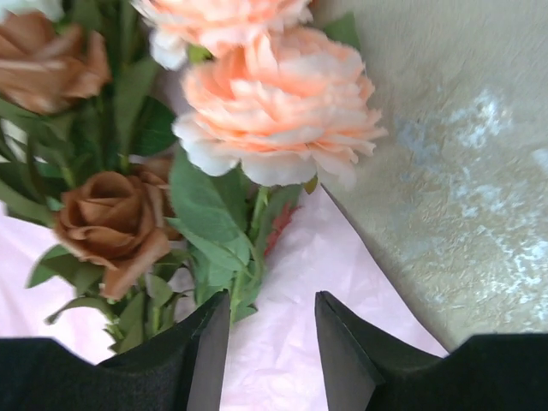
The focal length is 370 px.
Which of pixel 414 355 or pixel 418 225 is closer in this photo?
pixel 414 355

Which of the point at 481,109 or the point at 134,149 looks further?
the point at 134,149

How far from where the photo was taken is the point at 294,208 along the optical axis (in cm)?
18.8

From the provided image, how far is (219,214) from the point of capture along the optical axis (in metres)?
0.157

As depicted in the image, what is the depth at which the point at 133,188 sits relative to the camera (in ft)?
0.543

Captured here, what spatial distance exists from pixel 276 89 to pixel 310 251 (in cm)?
10.2

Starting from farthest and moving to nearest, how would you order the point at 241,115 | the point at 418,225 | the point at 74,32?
the point at 418,225 > the point at 74,32 > the point at 241,115

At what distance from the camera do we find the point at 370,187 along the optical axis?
17.9cm

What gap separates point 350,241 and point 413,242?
30 millimetres

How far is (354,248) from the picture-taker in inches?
7.36

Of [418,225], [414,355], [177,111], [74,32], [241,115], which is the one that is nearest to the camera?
[414,355]

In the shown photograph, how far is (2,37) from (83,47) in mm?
27

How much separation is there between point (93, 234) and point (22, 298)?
7.59 inches

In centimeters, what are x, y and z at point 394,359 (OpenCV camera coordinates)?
(2.4, 3.1, 7.3)

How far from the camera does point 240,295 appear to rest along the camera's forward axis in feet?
0.630

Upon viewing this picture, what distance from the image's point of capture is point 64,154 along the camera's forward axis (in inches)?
6.31

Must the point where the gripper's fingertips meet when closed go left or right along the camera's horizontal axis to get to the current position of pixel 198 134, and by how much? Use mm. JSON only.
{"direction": "left", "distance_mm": 26}

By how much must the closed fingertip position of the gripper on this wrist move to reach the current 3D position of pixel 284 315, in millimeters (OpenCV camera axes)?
(7, 25, 66)

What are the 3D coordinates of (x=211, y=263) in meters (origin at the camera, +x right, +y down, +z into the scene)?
(-0.031, 0.029, 0.185)

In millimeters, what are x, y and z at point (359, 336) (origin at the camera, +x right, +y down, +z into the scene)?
(21, 32, 90)

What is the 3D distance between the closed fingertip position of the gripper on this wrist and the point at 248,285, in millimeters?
44

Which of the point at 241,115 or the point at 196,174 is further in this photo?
the point at 196,174

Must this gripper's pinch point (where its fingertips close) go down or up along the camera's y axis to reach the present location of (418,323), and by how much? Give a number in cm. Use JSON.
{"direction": "down", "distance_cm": 2.1}

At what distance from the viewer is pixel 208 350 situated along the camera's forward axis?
0.092m

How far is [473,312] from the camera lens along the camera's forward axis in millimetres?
176

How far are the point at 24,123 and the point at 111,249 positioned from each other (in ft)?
0.207

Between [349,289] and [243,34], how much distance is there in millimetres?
132
